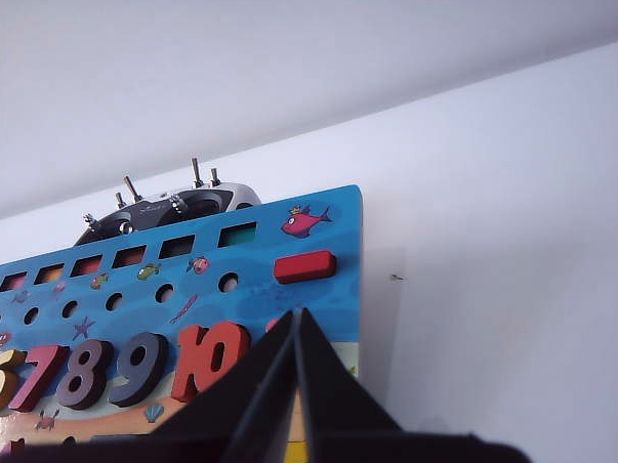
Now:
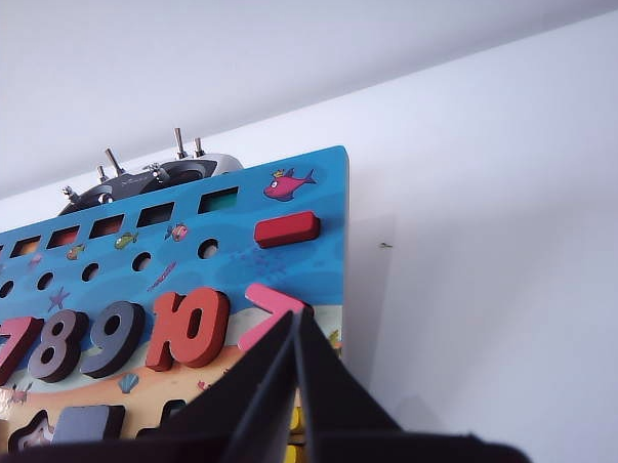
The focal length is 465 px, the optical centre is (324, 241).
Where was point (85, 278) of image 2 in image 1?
[109, 307]
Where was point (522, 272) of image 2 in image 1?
[528, 309]
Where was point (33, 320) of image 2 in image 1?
[59, 348]
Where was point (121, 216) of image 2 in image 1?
[143, 247]
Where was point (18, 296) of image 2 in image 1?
[43, 323]
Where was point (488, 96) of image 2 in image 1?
[493, 128]
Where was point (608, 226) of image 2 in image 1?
[609, 266]
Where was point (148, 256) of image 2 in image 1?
[170, 288]
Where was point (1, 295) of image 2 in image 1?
[26, 321]
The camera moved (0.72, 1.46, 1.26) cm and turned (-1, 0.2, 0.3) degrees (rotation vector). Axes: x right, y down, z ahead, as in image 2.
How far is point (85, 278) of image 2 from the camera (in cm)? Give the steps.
Same point in image 1: (109, 307)
Lens distortion: small
With the camera's turn undone = (109, 307) rotated by (1, -0.2, -0.3) degrees = (108, 300)
Disparity in x = 108 − 85 = 23 px
Pixels from centre = 108 − 324 = -216 px
Depth = (focal length × move right − pixels from centre × move ahead) ÷ disparity = (465 × 0.72 − (-216) × 1.26) ÷ 23 = (334.8 − (-272.16)) ÷ 23 = 606.96 ÷ 23 = 26.4 cm
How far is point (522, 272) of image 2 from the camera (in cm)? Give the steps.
Same point in image 1: (528, 309)
Lens distortion: small
With the camera's turn undone = (528, 309) rotated by (1, -0.2, -0.3) degrees = (526, 300)
Disparity in y = 300 − 272 = 28 px
Pixels from centre = 300 − 241 = 59 px
Depth = (focal length × move down − pixels from centre × move ahead) ÷ disparity = (465 × 1.46 − 59 × 1.26) ÷ 28 = (678.9 − 74.34) ÷ 28 = 604.56 ÷ 28 = 21.6 cm
